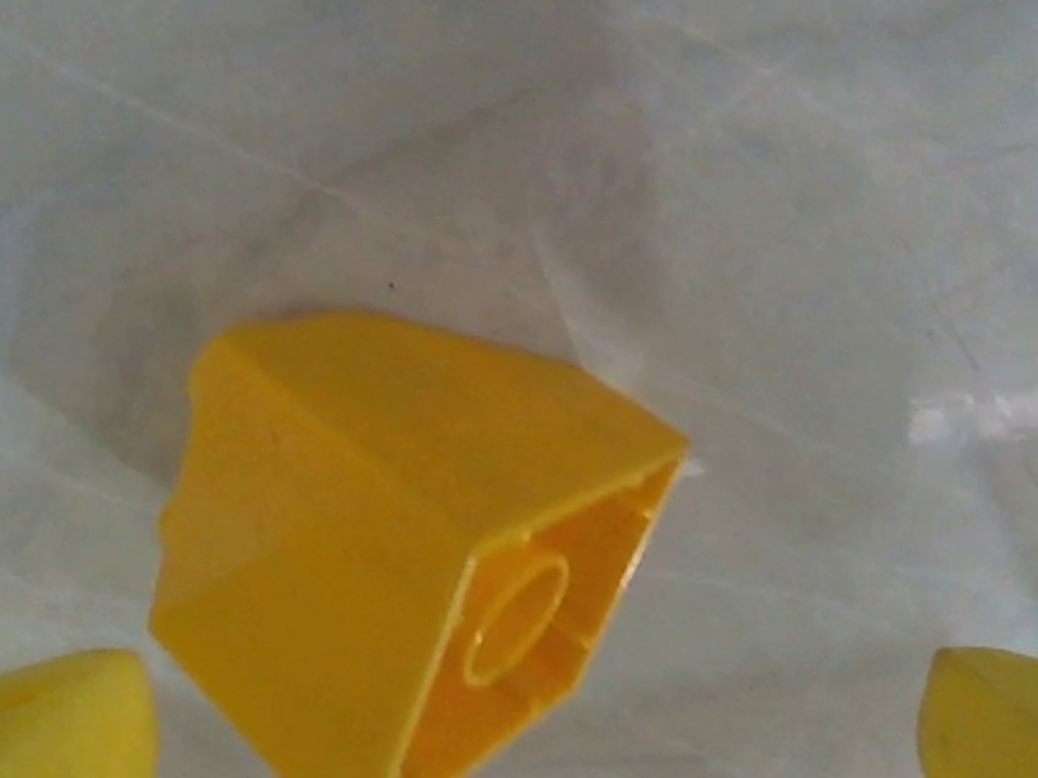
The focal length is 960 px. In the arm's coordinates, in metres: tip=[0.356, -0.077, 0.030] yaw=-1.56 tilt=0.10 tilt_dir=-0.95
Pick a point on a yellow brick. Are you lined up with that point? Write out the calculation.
Yellow brick: at (404, 567)
Where the gripper would land: (538, 700)
Offset right in the picture ~ -0.011 m
Offset up in the picture ~ 0.029 m
Picture right, in the arm's axes = (cos(yaw), sin(yaw)) = (cos(-1.56), sin(-1.56)) = (0.011, -1.000)
Picture up, in the arm's axes = (-sin(yaw), cos(yaw)) = (1.000, 0.011)
Move = offset right * picture right + offset up * picture up = -0.011 * (0.011, -1.000) + 0.029 * (1.000, 0.011) = (0.029, 0.011) m
New position = tip + move = (0.356, -0.077) + (0.029, 0.011) = (0.385, -0.066) m
Length of the move = sqrt(0.029**2 + 0.011**2) = 0.031 m
Lined up (within 0.02 m)? 0.031 >= 0.02, so no
